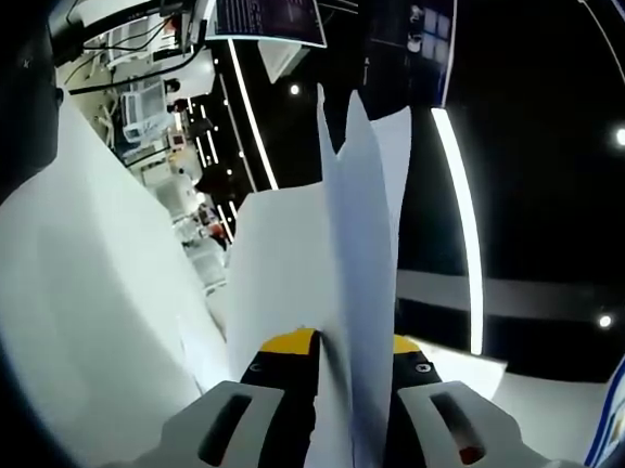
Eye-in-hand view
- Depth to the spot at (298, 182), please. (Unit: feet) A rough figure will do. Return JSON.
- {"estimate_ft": 13}
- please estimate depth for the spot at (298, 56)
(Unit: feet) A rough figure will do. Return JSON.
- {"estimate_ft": 8}
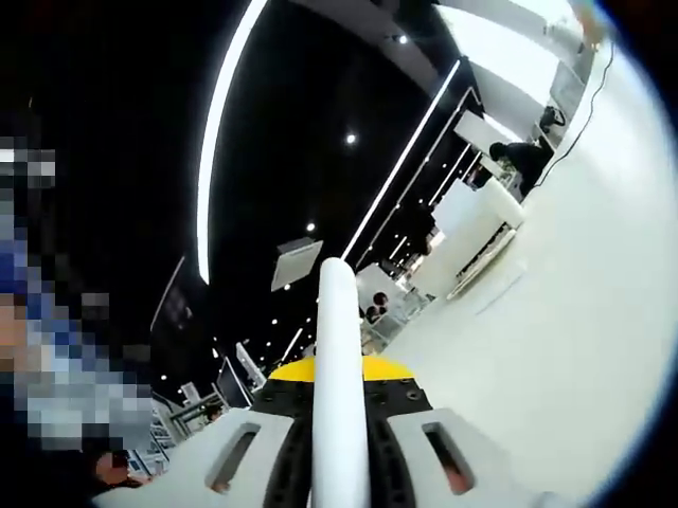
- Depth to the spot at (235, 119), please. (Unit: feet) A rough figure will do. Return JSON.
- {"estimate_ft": 6}
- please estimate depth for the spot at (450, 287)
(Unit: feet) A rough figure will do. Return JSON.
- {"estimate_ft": 2}
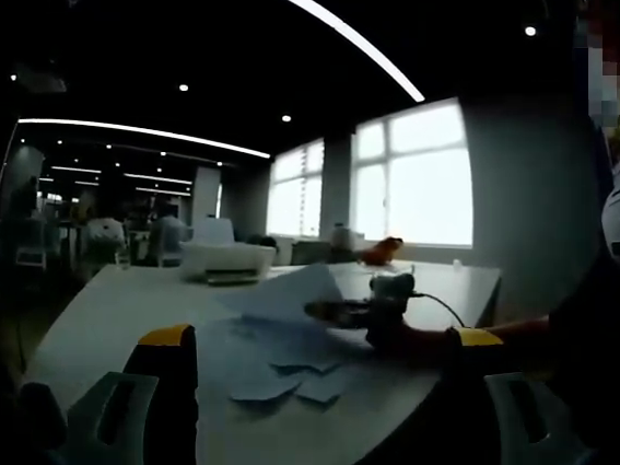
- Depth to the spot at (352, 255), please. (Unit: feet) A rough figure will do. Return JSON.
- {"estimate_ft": 9}
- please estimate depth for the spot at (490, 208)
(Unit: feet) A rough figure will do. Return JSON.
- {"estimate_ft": 6}
